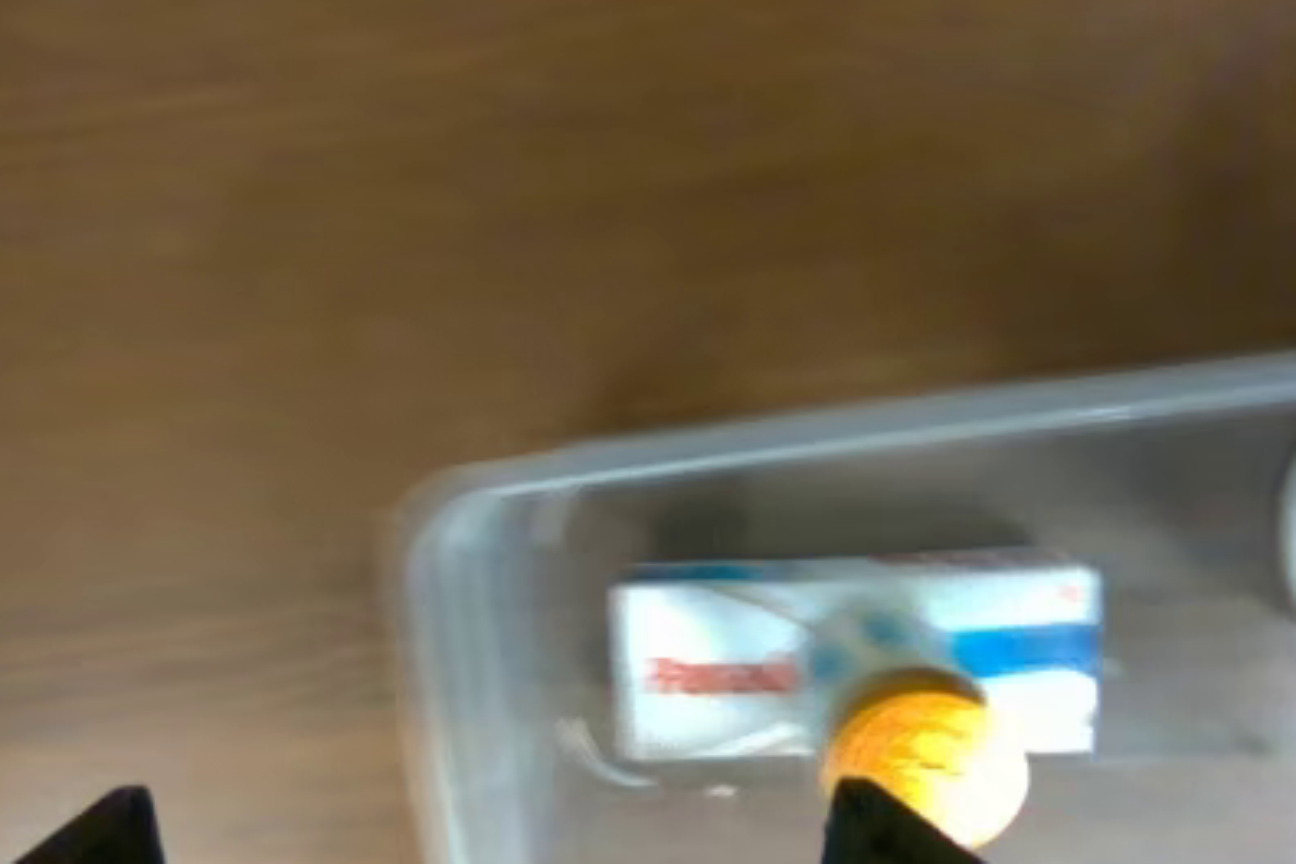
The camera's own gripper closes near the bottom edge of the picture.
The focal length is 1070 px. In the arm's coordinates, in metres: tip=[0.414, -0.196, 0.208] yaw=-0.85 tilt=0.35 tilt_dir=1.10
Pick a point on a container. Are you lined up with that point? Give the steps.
Container: at (1291, 836)
Going straight down, the gripper lands at: (598, 486)
Offset right in the image ~ 0.196 m
Offset up in the image ~ -0.094 m
Image right, in the arm's axes = (cos(yaw), sin(yaw)) = (cos(-0.85), sin(-0.85)) = (0.660, -0.751)
Image up, in the arm's axes = (-sin(yaw), cos(yaw)) = (0.751, 0.660)
Move = offset right * image right + offset up * image up = 0.196 * (0.660, -0.751) + (-0.094) * (0.751, 0.660) = (0.059, -0.209) m
Target = tip + move = (0.414, -0.196) + (0.059, -0.209) = (0.473, -0.405) m
Length of the move = sqrt(0.059**2 + (-0.209)**2) = 0.217 m
Lined up (within 0.02 m)? 0.217 >= 0.02, so no
